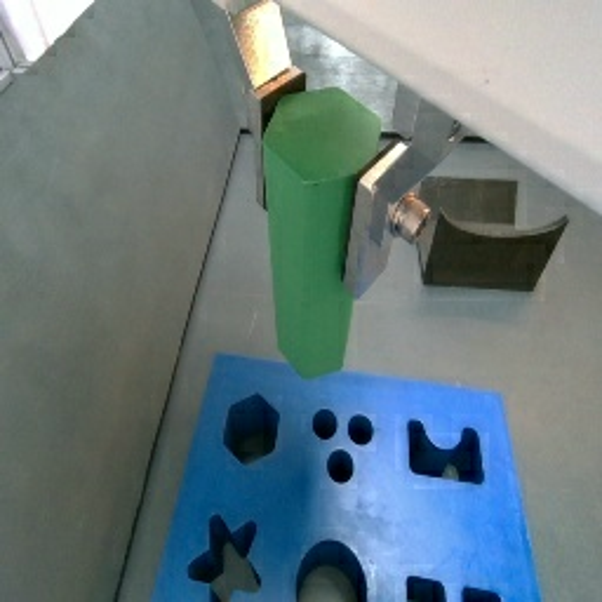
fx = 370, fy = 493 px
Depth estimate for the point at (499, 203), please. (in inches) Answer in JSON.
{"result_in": 17.4}
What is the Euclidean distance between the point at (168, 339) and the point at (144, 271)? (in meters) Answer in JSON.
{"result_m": 0.055}
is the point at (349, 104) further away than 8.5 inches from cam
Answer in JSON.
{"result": false}
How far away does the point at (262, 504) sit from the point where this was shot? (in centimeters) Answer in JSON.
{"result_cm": 24.6}
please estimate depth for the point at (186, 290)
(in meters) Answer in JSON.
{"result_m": 0.394}
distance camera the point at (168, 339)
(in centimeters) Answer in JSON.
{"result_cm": 35.8}
